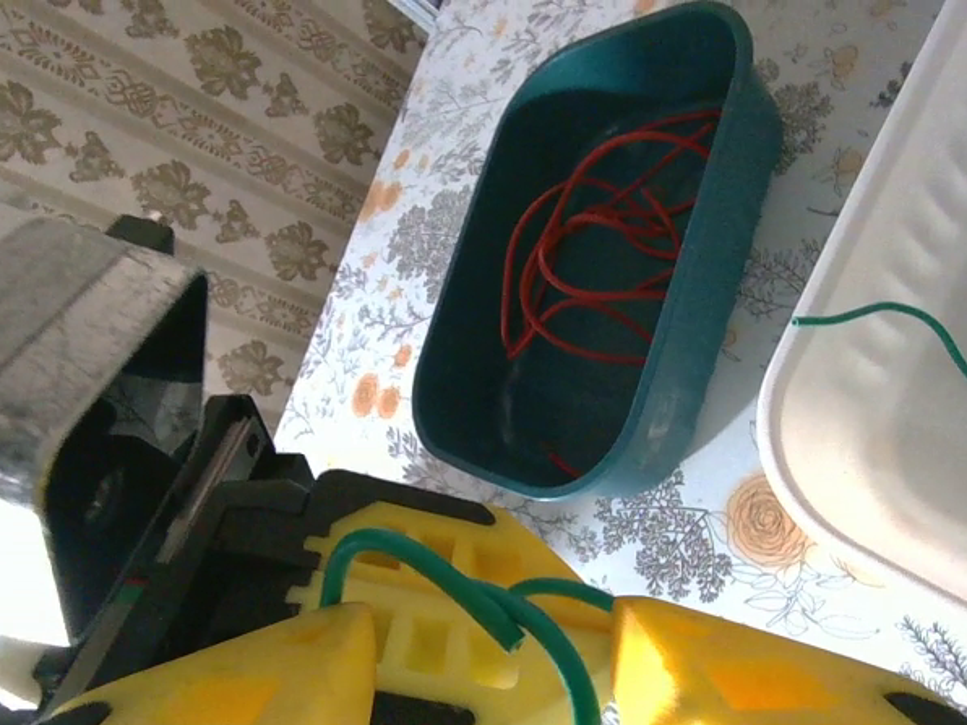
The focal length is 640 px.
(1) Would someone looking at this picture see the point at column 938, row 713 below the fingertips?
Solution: Yes.
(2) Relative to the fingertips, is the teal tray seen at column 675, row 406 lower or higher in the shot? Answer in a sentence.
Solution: In the shot, the teal tray seen at column 675, row 406 appears higher than the fingertips.
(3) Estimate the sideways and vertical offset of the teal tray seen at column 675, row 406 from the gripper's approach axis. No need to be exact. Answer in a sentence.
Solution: You'd move 8 cm to the right and 5 cm down.
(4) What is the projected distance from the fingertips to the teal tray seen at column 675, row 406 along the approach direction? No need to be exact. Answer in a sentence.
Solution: That'd be 18 cm.
